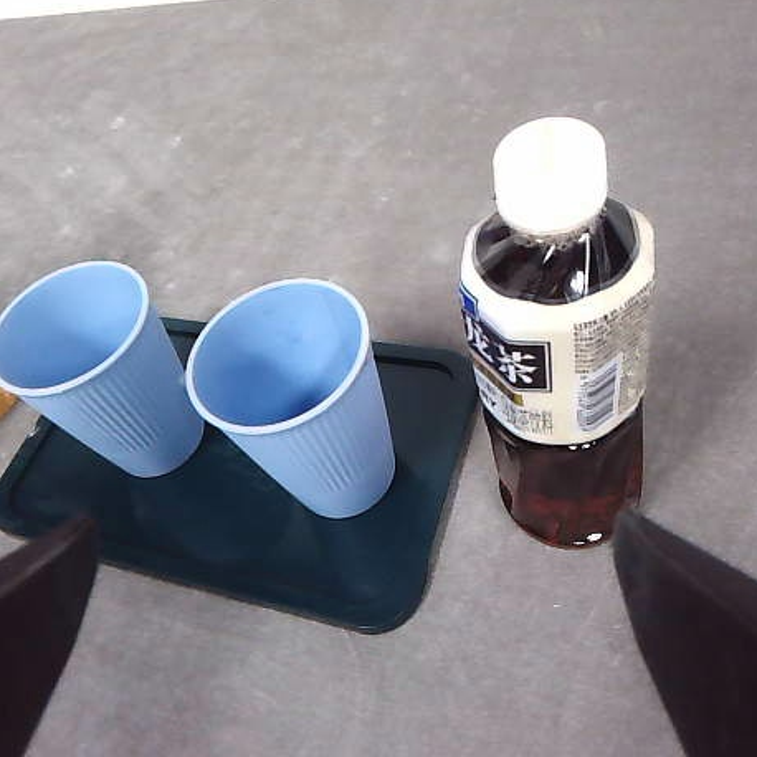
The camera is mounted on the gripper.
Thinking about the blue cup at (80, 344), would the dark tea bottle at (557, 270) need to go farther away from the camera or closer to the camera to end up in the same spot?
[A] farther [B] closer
[A] farther
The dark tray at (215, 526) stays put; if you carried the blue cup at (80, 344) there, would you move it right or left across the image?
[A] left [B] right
[B] right
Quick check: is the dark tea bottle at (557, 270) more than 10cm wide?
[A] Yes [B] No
[B] No
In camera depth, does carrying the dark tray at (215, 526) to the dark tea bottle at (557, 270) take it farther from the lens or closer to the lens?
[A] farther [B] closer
[B] closer
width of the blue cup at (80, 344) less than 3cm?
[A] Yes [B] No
[B] No
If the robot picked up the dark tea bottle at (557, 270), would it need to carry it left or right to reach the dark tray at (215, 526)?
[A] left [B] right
[A] left
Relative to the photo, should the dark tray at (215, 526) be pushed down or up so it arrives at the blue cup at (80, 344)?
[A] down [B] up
[B] up
